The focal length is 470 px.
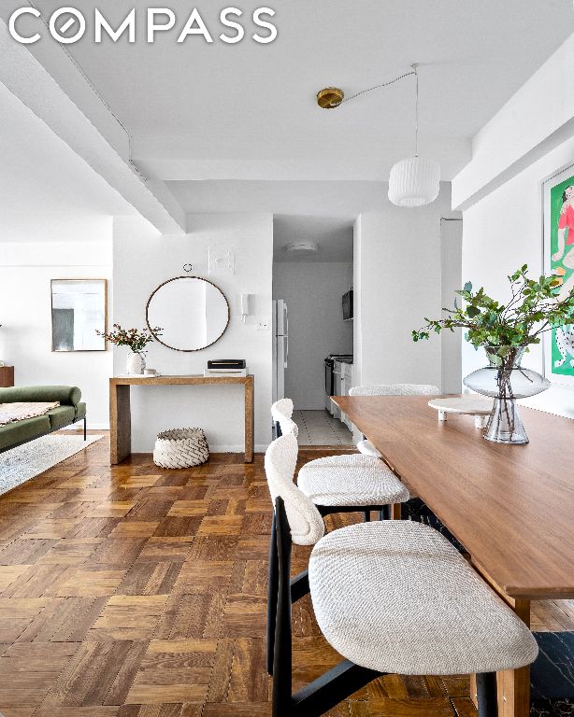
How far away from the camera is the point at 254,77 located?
224 cm

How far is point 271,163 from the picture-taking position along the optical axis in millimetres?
3102

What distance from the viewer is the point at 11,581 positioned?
2.20 m

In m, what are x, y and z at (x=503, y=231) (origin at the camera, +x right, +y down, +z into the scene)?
(1.31, -0.77, 2.83)

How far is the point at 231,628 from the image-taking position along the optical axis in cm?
182

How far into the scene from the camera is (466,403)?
2.03 metres

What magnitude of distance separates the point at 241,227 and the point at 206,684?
399cm

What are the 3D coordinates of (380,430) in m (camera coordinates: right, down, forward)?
(0.35, 0.27, 1.74)

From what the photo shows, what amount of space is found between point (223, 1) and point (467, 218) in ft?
7.65

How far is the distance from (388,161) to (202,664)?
2.89 m

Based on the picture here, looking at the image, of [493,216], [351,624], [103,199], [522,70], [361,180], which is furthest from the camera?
[103,199]

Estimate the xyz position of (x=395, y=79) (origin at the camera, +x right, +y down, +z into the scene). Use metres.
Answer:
(0.52, -1.34, 2.25)

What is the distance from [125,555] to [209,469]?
1706mm

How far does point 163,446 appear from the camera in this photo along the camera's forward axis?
4.14m

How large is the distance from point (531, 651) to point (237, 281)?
4.20m

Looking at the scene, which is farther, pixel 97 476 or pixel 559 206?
pixel 97 476

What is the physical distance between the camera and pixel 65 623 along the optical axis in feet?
6.11

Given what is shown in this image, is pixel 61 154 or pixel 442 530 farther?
pixel 61 154

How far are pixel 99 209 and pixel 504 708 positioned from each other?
4.77 m

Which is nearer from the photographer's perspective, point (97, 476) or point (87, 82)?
point (87, 82)

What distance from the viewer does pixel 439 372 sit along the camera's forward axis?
4723 millimetres

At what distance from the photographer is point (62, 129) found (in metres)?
2.41

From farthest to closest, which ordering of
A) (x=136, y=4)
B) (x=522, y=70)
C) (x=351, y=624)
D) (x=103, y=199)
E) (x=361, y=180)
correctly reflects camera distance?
1. (x=103, y=199)
2. (x=361, y=180)
3. (x=522, y=70)
4. (x=136, y=4)
5. (x=351, y=624)
